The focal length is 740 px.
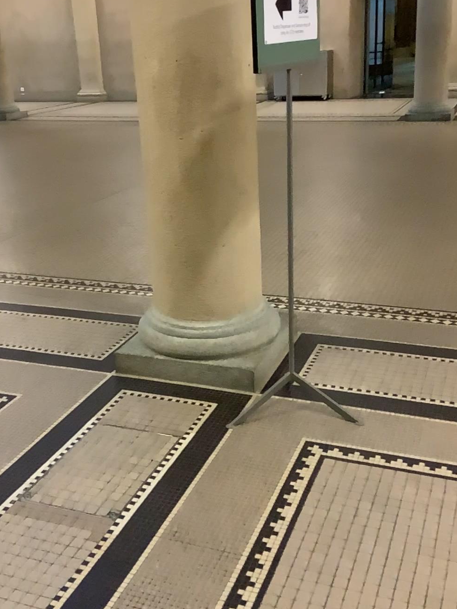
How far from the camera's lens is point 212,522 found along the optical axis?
2516mm

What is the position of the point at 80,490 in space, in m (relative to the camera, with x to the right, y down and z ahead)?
(-0.54, 0.67, 2.71)

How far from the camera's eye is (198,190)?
3257mm

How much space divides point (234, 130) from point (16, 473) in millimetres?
1680

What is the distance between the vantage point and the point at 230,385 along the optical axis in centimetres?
337

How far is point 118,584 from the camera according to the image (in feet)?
7.39

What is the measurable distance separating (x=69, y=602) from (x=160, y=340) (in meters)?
1.53

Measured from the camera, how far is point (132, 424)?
315 cm

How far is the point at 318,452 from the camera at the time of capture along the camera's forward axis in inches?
113

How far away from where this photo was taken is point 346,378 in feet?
11.3

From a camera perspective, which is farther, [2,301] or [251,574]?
[2,301]

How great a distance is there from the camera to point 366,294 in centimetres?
443

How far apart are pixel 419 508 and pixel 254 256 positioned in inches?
58.0

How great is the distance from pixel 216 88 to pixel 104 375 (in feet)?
4.80

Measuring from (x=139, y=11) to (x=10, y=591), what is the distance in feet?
7.41

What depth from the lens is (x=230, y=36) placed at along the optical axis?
3114 mm

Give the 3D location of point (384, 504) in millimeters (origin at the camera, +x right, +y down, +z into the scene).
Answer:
(531, 681, 2563)

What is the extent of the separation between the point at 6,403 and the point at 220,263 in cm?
115

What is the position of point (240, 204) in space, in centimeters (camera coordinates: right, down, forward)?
(6, -46, 337)
